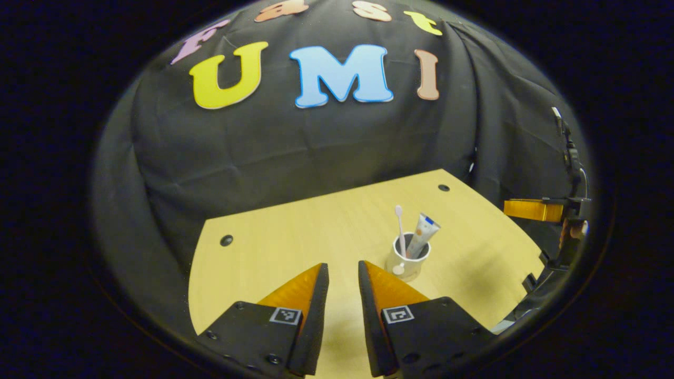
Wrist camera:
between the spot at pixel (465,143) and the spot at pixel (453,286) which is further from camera Seen from the camera, of the spot at pixel (465,143) and the spot at pixel (453,286) the further one is the spot at pixel (465,143).
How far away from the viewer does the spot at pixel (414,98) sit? The spot at pixel (414,98) appears at a camera distance of 56.0 centimetres.
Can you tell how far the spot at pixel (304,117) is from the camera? Looking through the camera, the spot at pixel (304,117) is about 52.7 centimetres away.
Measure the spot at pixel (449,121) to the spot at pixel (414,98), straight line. Straight-line distance, the spot at pixel (449,121) to the spot at pixel (414,98): 21.9 centimetres.
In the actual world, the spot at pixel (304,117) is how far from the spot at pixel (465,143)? A string stretched from the spot at pixel (304,117) to the spot at pixel (465,143) would measure 80.2 centimetres.
